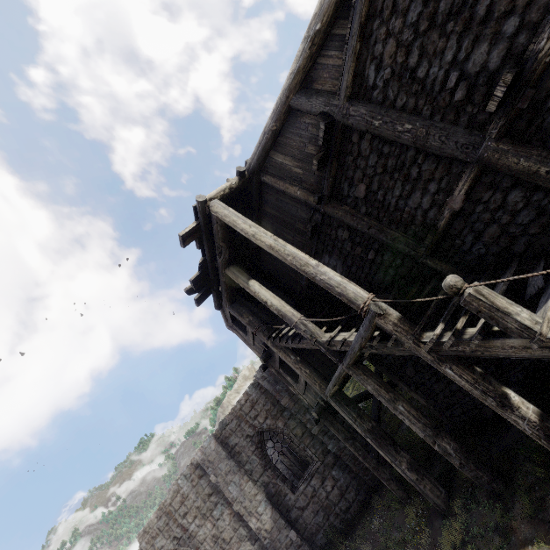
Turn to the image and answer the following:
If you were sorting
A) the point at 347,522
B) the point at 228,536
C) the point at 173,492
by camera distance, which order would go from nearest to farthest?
the point at 347,522
the point at 228,536
the point at 173,492

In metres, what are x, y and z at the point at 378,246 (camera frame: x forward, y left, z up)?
(7.31, -2.70, 0.76)

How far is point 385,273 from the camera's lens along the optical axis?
300 inches

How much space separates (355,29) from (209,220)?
18.1 ft

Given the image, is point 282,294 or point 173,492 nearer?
point 282,294

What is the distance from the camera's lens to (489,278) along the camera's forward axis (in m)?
5.57

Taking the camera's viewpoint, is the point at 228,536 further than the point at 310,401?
Yes

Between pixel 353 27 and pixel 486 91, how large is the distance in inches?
102

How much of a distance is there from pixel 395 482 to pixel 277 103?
12.2m

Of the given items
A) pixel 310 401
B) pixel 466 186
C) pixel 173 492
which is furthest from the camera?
pixel 173 492

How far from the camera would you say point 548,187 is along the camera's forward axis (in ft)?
14.2

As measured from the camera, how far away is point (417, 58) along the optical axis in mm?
4674

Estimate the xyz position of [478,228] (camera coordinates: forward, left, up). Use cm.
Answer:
(540, -393, 90)

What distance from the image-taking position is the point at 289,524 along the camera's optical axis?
12.8m

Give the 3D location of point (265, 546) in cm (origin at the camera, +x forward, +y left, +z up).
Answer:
(1287, 44, -1240)

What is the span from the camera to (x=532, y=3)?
357 cm

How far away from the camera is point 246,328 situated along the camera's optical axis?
12.2m

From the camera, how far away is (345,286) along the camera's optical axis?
5791 mm

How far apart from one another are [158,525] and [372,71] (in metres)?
20.3

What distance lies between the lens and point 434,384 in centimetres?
848

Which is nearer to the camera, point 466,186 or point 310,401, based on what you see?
point 466,186

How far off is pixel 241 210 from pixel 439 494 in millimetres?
10027

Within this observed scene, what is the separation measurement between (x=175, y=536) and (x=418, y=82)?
20.0 meters
